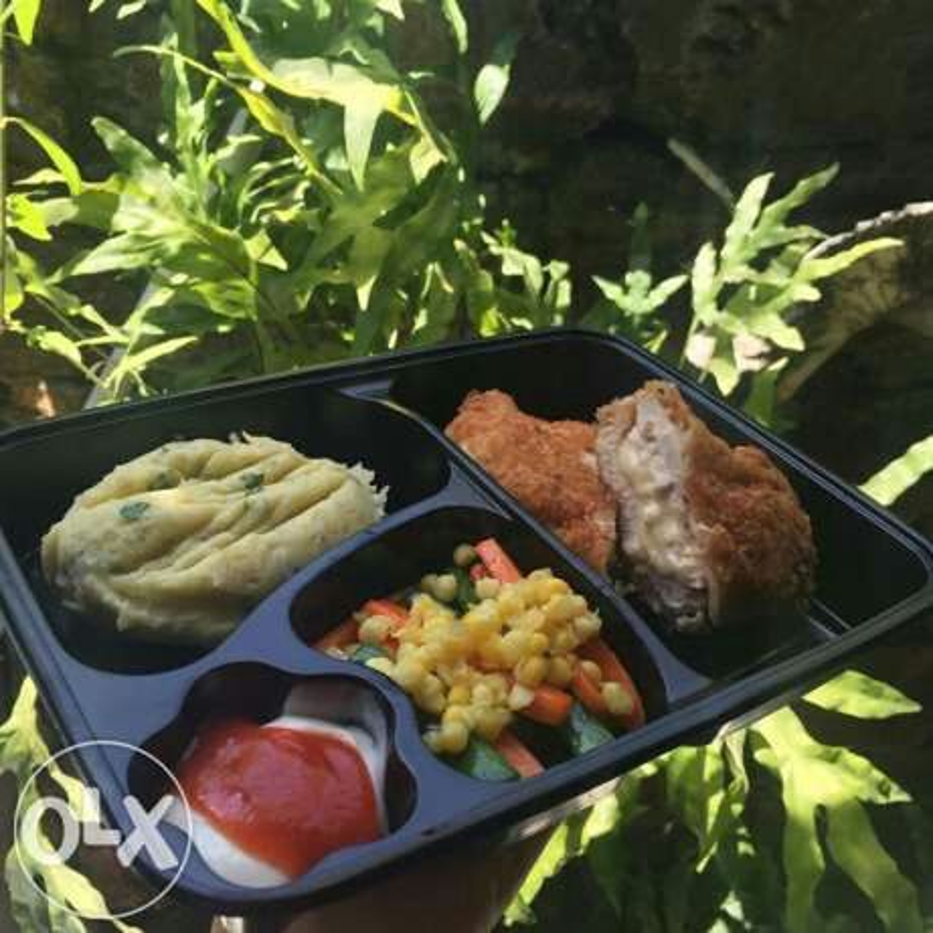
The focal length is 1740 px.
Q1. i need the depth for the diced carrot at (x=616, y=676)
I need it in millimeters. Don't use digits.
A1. Four hundred forty-nine millimetres

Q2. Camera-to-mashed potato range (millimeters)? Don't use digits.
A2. Four hundred sixty millimetres

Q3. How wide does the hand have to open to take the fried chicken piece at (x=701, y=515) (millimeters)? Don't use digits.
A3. Fifty millimetres

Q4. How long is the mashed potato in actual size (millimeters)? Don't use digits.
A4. Eighty-nine millimetres

